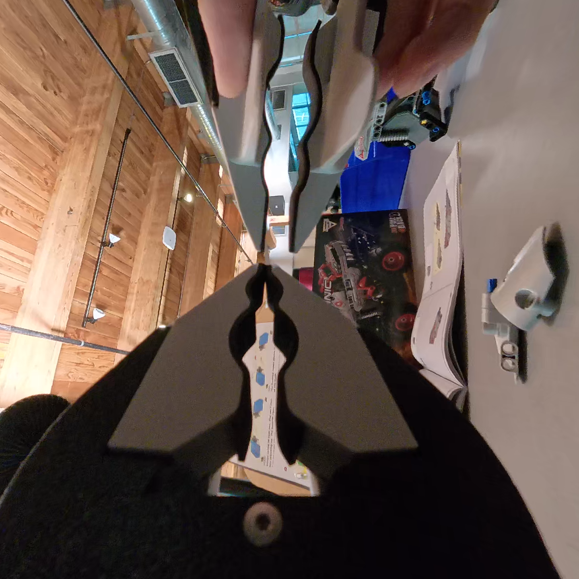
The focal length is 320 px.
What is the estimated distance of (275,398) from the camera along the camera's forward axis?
615mm

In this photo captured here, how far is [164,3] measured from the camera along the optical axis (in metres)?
3.186

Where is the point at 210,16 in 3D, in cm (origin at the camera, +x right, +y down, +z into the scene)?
(-2.8, -9.4, 11.4)

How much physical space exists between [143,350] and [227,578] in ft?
0.188

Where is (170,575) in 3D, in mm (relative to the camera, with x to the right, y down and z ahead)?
(-17, 39, 42)

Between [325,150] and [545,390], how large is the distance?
0.144 metres

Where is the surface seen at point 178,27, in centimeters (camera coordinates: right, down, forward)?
(-119.4, -271.9, 340.5)

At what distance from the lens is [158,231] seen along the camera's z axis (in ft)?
13.165

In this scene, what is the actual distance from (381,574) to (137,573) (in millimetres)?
34

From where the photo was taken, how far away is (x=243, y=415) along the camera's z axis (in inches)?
2.83

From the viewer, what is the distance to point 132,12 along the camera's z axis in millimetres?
3414

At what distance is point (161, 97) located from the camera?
454.1cm

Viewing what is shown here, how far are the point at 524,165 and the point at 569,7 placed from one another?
6.0 centimetres

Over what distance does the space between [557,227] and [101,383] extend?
0.588 feet

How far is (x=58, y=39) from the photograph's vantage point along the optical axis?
2.918 metres

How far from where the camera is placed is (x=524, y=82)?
0.581ft

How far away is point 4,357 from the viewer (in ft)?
7.872

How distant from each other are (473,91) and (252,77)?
0.201 meters
